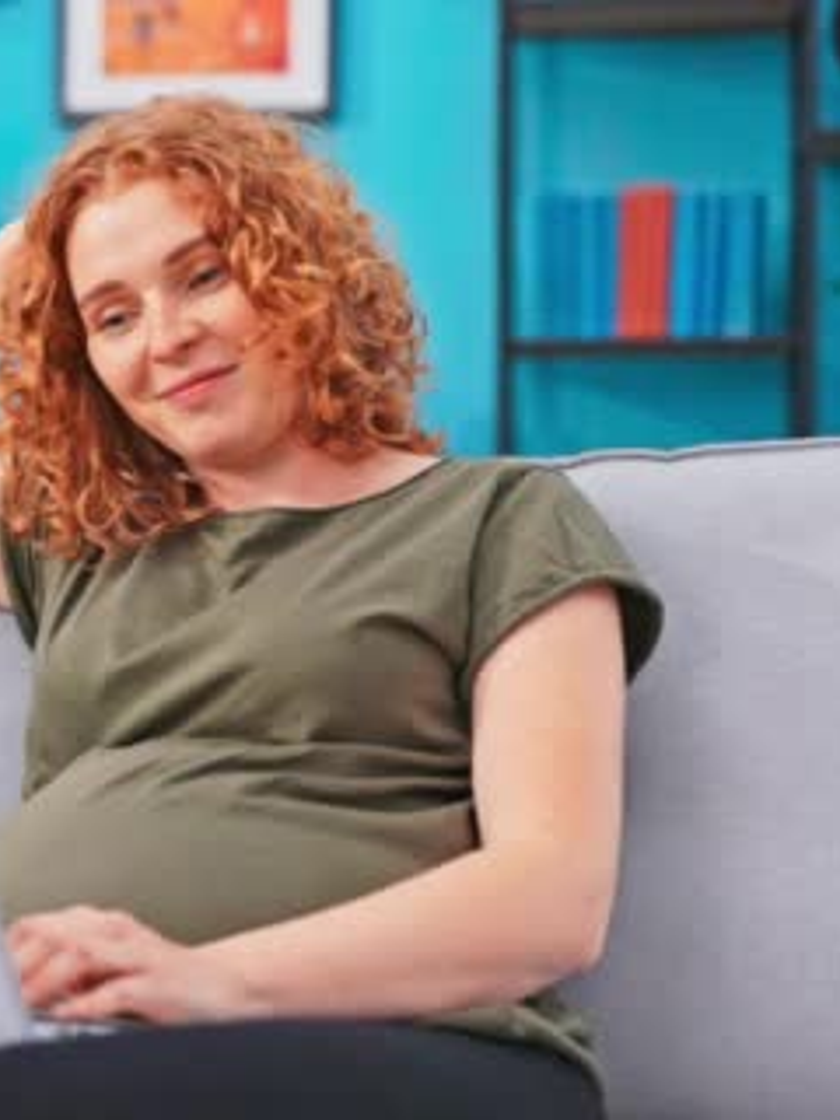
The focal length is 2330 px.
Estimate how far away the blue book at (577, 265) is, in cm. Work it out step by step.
Endpoints: (575, 192), (571, 336)
Actual size ≈ 22.5 cm
Size in pixels = √((575 - 571)² + (336 - 192)²) = 144 px
Distance = focal length · actual size / size in pixels = 2330 · 22.5 / 144 = 364.1 cm
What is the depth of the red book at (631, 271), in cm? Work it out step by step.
Endpoints: (634, 185), (629, 340)
Actual size ≈ 23.8 cm
Size in pixels = √((634 - 629)² + (340 - 185)²) = 155 px
Distance = focal length · actual size / size in pixels = 2330 · 23.8 / 155 = 357.8 cm
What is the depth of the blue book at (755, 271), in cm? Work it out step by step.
Endpoints: (758, 190), (756, 334)
Actual size ≈ 22.2 cm
Size in pixels = √((758 - 756)² + (334 - 190)²) = 144 px
Distance = focal length · actual size / size in pixels = 2330 · 22.2 / 144 = 359.2 cm
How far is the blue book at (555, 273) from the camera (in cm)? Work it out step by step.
Endpoints: (556, 190), (556, 338)
Actual size ≈ 23.2 cm
Size in pixels = 338 - 190 = 148 px
Distance = focal length · actual size / size in pixels = 2330 · 23.2 / 148 = 365.2 cm
